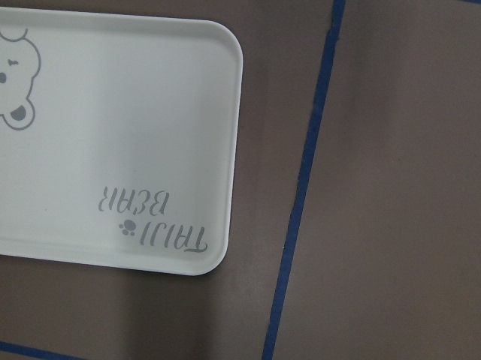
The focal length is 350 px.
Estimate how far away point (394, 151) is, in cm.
30.6
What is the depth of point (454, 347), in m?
0.33
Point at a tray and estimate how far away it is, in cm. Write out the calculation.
Location: (119, 104)
Endpoints: (106, 265), (122, 16)
Span in pixels = √((122 − 106)² + (265 − 16)²) = 250 px
True span ≈ 22.5 cm
Depth = focal length × true span ÷ span in pixels = 350 × 22.5 ÷ 250 = 31.5 cm
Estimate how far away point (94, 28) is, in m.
0.30
